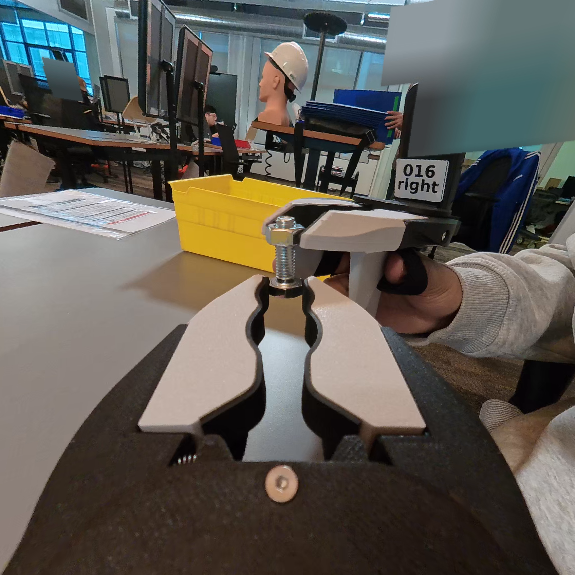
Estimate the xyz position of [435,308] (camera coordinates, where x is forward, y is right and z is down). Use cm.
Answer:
(23.7, 12.8, 1.8)

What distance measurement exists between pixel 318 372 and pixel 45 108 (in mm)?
4101

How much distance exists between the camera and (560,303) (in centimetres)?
25.6

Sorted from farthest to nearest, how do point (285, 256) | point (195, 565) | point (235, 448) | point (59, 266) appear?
point (59, 266) > point (235, 448) > point (285, 256) > point (195, 565)

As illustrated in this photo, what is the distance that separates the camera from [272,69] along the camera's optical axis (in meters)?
1.51

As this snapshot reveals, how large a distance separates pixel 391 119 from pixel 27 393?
1.80m

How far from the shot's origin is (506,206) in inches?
75.44

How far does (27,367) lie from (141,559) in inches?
9.54

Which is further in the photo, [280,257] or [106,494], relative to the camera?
[280,257]

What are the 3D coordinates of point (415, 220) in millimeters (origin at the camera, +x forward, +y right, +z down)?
(146, 68, -35)

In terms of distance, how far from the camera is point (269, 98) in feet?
5.16

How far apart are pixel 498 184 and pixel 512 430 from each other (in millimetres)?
2338

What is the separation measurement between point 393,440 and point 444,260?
3.52 meters

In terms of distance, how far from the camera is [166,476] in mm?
50

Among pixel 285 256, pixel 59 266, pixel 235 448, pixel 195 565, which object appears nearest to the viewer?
pixel 195 565

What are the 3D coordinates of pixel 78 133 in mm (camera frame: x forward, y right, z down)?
(2091, -1564, -1148)

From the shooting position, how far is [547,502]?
0.497 ft

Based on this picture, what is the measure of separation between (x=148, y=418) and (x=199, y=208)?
0.37 m

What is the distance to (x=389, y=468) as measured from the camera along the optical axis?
51mm

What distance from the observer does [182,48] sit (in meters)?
1.10

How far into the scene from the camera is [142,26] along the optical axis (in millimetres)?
824

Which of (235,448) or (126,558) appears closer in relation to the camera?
(126,558)

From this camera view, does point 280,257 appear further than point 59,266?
No
